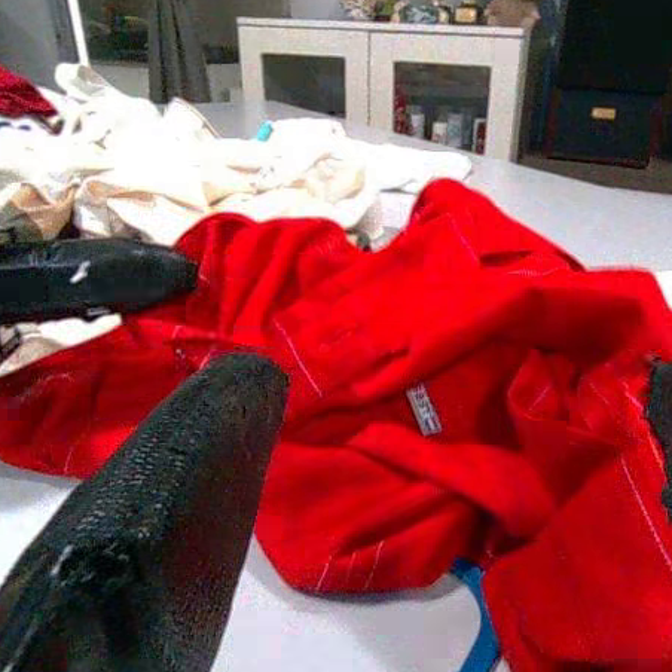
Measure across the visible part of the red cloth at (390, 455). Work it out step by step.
True size ≈ 15.5 cm
Endpoints: (331, 593), (497, 211)
Size in pixels = √((497 − 331)² + (593 − 211)²) = 417 px
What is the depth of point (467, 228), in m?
0.224
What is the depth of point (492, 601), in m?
0.174
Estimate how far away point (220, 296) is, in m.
0.246
